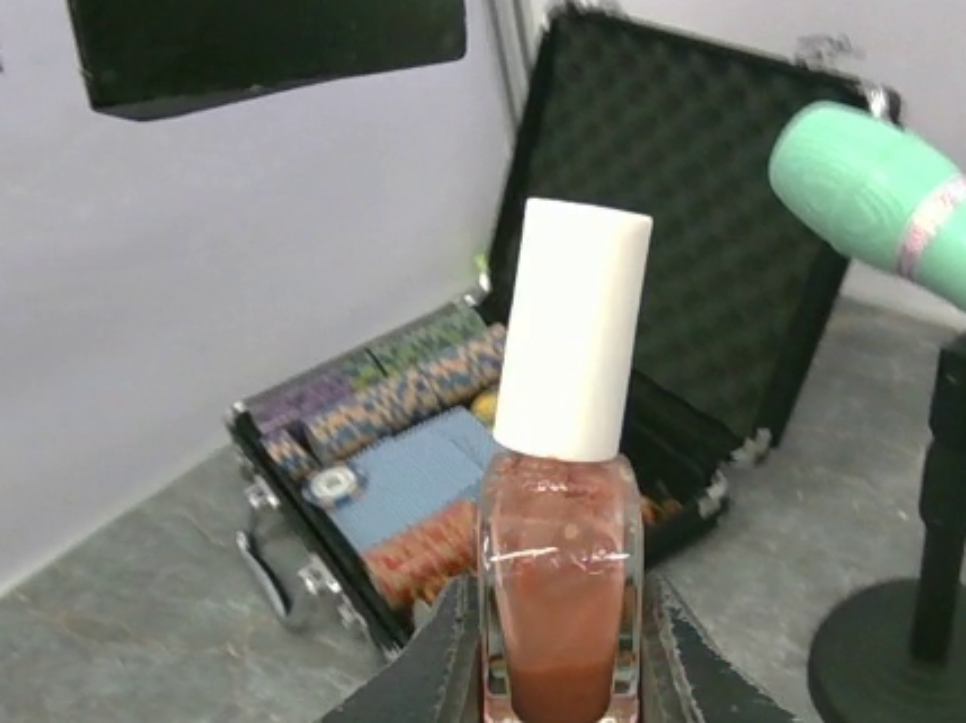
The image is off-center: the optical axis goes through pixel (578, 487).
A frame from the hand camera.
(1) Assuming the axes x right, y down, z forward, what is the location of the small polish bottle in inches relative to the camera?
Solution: -0.1, 0.1, 4.7
